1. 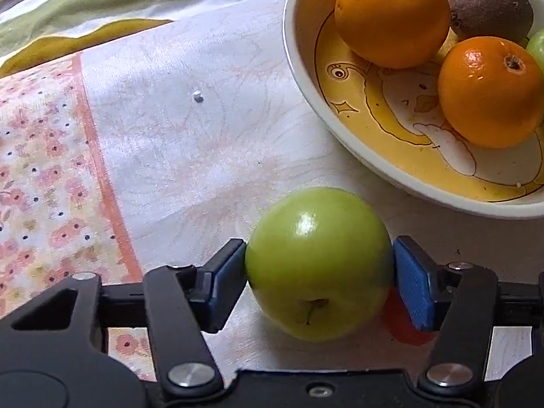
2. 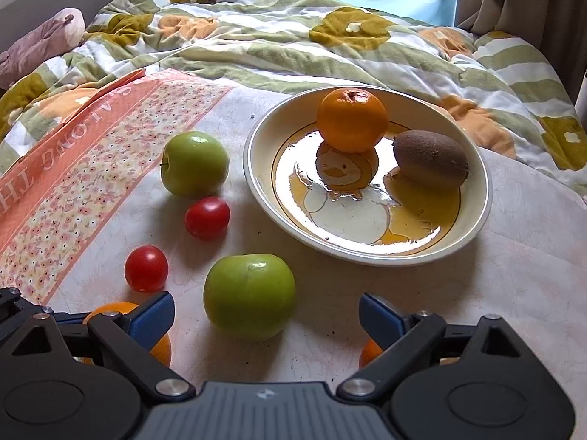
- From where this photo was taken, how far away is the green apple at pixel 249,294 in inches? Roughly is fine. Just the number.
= 6
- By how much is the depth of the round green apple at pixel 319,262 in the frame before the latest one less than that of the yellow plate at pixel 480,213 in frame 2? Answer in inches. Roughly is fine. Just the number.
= 2
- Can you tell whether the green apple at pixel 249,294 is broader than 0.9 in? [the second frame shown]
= Yes
